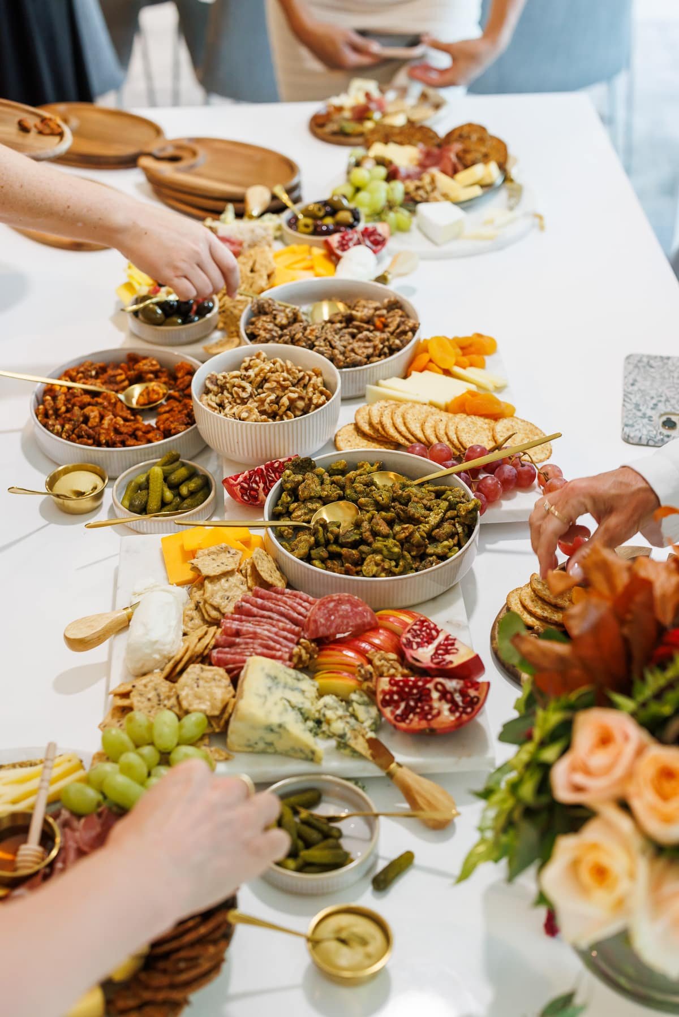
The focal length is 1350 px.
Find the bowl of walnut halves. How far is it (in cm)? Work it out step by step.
Pixel: (266, 402)
Edges: (193, 406), (340, 398)
Span in the image = sqrt((340 - 193)**2 + (406 - 398)**2) = 147 px
Actual span ~ 15.9 cm
Depth = focal length * actual span / span in the image = 1350 * 15.9 / 147 = 146.0 cm
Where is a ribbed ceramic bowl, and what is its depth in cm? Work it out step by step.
Pixel: (365, 583)
Edges: (266, 542), (477, 548)
Span in the image = sqrt((477 - 266)**2 + (548 - 542)**2) = 211 px
Actual span ~ 20.0 cm
Depth = focal length * actual span / span in the image = 1350 * 20.0 / 211 = 128.0 cm
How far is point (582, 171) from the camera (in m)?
2.154
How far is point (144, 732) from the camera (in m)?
1.143
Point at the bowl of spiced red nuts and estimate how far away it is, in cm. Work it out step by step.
Pixel: (344, 333)
Edges: (246, 308), (413, 345)
Span in the image = sqrt((413 - 246)**2 + (345 - 308)**2) = 171 px
Actual span ~ 20.5 cm
Depth = focal length * actual span / span in the image = 1350 * 20.5 / 171 = 161.8 cm
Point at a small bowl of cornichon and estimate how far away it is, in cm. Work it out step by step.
Pixel: (323, 836)
Edges: (318, 893), (329, 777)
Span in the image = sqrt((329 - 318)**2 + (893 - 777)**2) = 117 px
Actual span ~ 9.5 cm
Depth = focal length * actual span / span in the image = 1350 * 9.5 / 117 = 109.6 cm
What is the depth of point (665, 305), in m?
1.792
